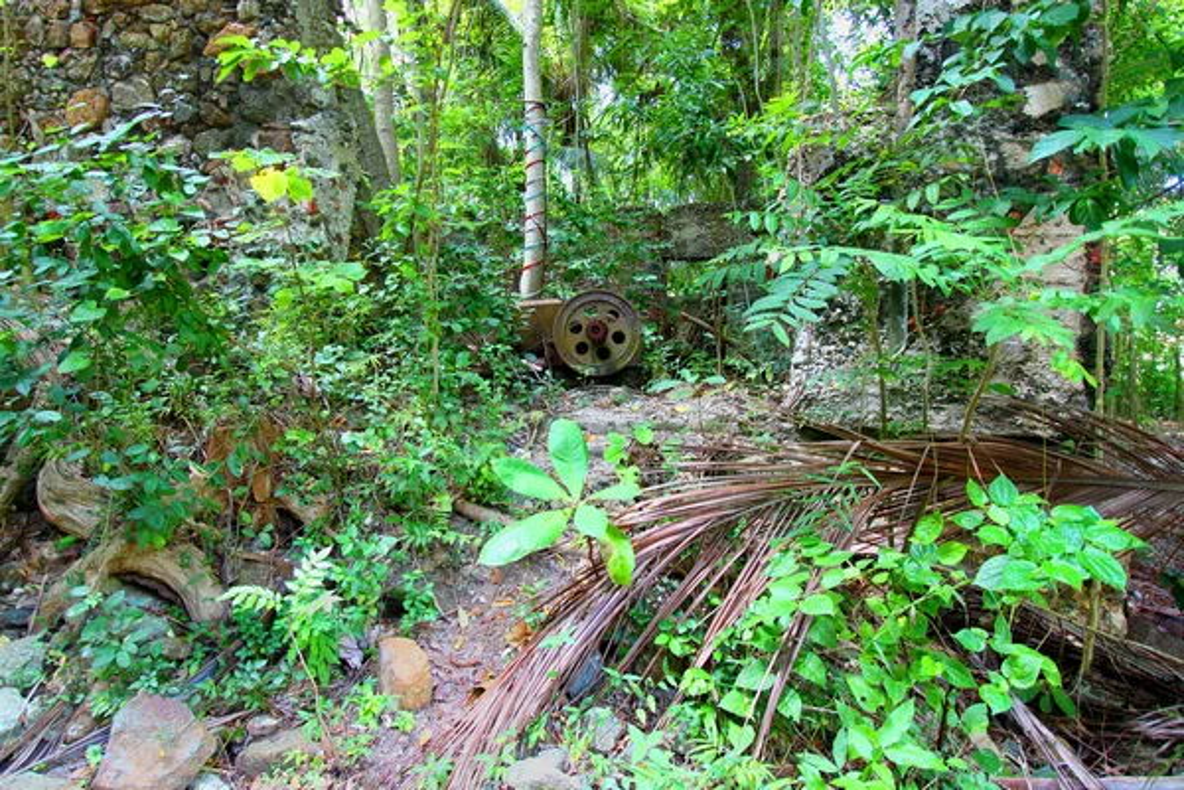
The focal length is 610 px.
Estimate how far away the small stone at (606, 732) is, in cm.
159.1
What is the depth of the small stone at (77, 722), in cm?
175.0
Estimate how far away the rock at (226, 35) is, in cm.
347.3
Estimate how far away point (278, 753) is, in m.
1.681
